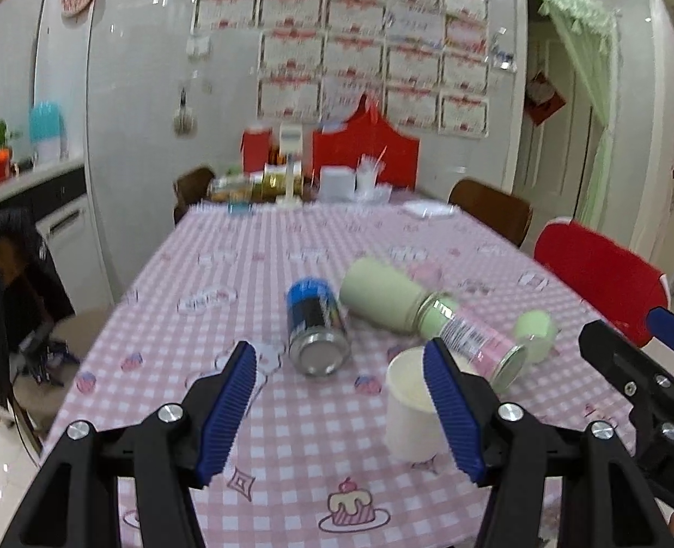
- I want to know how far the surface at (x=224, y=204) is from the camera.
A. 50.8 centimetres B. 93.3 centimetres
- B. 93.3 centimetres
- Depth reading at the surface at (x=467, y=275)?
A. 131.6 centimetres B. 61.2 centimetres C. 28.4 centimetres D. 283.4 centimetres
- B. 61.2 centimetres
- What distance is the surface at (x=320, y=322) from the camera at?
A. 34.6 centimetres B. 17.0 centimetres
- A. 34.6 centimetres
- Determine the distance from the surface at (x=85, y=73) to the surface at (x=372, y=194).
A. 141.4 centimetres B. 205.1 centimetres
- A. 141.4 centimetres
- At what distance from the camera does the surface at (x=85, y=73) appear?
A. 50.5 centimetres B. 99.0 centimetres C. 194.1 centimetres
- B. 99.0 centimetres
